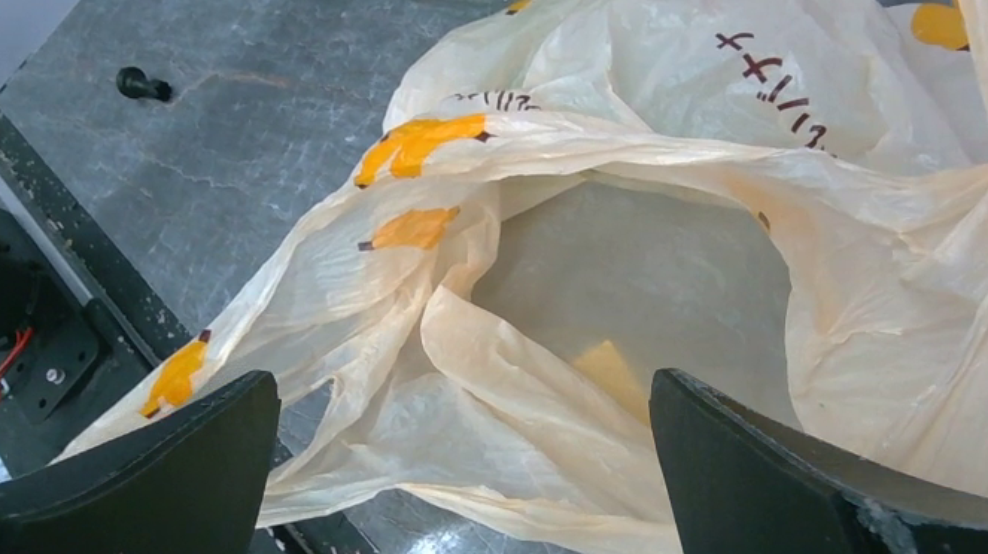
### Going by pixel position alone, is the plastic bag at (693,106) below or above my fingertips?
above

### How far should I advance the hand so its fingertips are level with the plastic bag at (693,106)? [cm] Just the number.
8.4

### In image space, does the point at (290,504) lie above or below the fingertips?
below

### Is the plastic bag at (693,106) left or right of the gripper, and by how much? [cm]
right by 6.7

